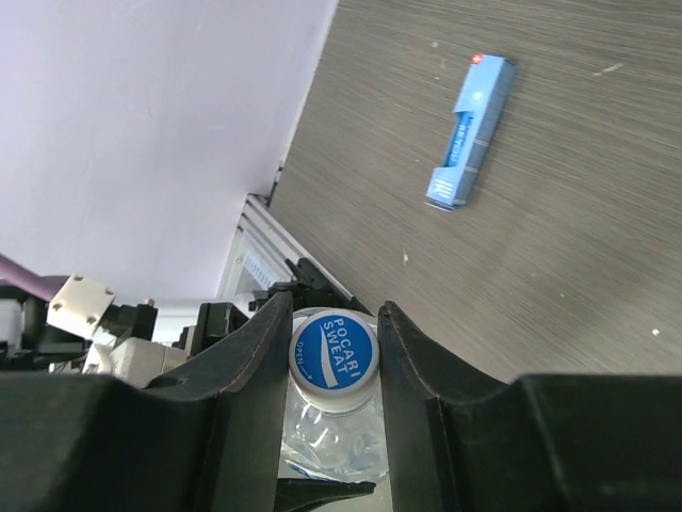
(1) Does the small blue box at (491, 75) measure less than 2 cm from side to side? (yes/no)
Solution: no
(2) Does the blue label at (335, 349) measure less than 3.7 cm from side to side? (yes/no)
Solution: yes
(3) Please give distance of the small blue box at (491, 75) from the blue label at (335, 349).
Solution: approx 40.1 cm
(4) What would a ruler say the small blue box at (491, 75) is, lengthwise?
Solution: Estimated 16.6 cm.
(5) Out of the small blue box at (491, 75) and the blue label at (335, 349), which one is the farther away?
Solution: The small blue box, it's more distant.
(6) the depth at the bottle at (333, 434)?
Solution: Its depth is about 14.9 cm.
